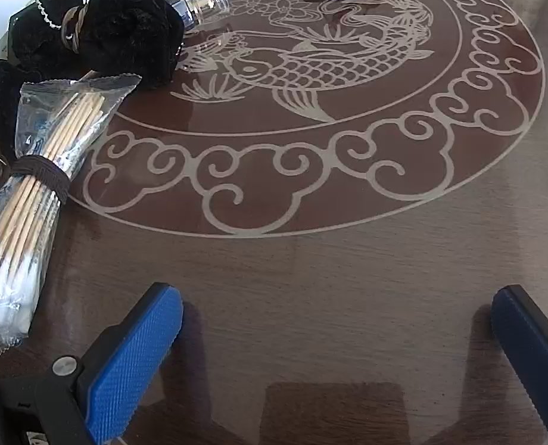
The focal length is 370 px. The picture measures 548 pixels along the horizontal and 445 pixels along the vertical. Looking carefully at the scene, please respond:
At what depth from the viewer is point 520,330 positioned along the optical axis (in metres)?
0.081

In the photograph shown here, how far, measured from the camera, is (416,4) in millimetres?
202

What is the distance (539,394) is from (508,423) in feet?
0.095

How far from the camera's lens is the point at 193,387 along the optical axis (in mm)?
107

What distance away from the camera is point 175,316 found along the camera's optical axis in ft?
0.369

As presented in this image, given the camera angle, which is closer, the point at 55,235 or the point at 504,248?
the point at 504,248

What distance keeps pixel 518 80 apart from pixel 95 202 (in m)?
0.222

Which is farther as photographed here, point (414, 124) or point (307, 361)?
point (414, 124)

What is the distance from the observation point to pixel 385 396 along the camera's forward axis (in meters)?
0.098

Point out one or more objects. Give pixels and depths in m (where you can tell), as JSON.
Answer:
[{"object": "swab bag", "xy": [31, 208], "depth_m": 0.124}, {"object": "small clear bottle", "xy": [204, 5]}, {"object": "scrunchies", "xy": [114, 35], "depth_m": 0.156}]

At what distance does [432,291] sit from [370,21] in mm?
169

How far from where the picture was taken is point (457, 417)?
0.090 m

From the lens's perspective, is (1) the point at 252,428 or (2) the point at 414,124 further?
(2) the point at 414,124

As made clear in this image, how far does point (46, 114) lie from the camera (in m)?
0.145

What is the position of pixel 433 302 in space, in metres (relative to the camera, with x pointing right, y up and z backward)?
(0.051, -0.027, -0.109)

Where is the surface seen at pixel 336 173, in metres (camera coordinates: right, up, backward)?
(0.024, 0.019, -0.140)

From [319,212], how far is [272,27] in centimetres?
13.4

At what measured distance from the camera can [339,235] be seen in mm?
127
